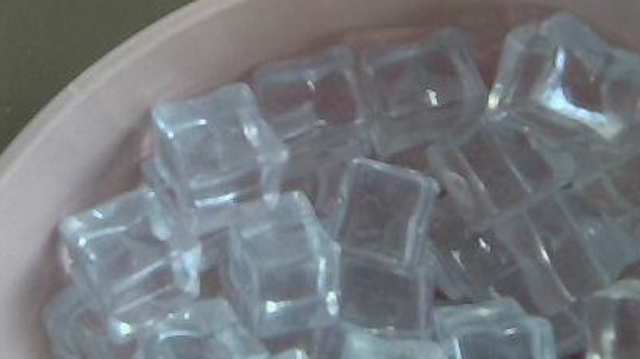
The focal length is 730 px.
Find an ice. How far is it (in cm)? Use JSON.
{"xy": [424, 88], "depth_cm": 16.0}
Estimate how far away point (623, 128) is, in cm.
14.9
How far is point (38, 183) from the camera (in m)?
0.137
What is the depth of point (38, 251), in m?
0.151
